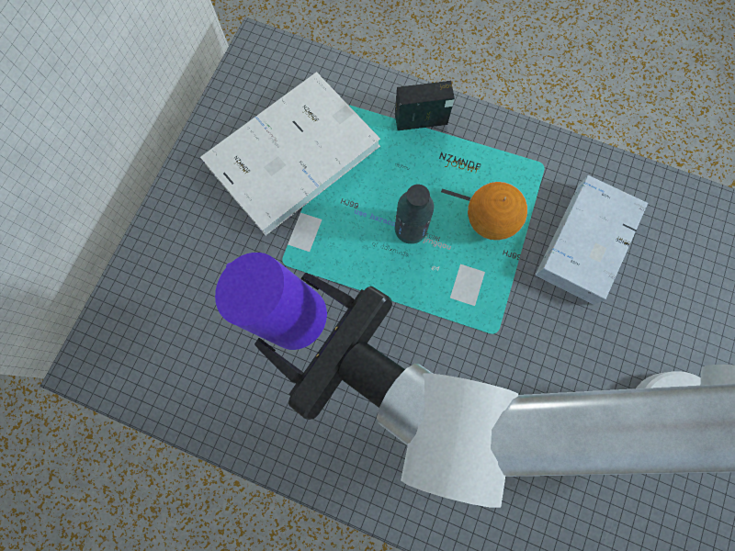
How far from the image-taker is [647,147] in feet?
5.96

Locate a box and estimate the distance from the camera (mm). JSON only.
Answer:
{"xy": [592, 240], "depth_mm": 742}

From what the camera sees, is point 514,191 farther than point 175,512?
No

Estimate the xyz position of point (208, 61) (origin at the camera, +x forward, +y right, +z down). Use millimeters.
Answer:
(970, -296, -397)

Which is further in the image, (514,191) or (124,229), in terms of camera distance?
(124,229)

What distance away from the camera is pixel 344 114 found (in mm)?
811

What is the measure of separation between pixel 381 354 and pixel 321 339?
0.25 m

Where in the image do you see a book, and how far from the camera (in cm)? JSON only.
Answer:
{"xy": [290, 152], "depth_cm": 79.6}

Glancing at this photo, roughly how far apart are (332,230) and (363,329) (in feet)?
0.97

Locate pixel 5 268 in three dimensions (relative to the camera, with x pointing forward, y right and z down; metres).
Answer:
(0.693, -0.481, -0.009)

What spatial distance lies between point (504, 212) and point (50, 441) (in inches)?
61.56

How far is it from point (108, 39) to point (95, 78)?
57 millimetres

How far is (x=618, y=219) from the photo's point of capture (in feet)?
2.46

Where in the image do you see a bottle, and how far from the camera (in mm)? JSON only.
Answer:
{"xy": [413, 214], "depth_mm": 685}

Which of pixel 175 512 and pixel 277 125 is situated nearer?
pixel 277 125

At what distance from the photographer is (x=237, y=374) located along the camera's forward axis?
2.425 ft

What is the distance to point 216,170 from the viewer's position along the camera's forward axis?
2.590 ft

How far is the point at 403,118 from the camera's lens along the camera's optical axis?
0.80 meters

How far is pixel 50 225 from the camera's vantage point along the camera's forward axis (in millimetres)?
743

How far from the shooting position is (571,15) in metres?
1.96
